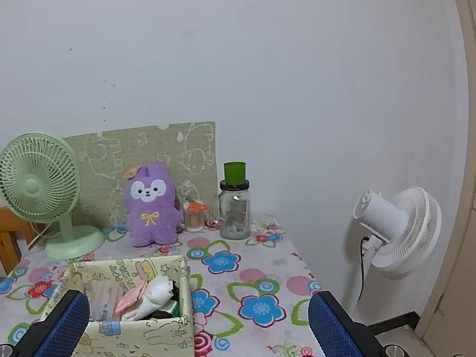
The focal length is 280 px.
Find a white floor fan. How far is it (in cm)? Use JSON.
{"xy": [406, 225], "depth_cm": 61.9}
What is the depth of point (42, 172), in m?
0.519
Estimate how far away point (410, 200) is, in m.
0.639
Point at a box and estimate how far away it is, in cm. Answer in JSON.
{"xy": [146, 344], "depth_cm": 30.8}
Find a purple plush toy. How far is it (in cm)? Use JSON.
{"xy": [154, 217], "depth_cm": 66.7}
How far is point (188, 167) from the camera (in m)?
0.762
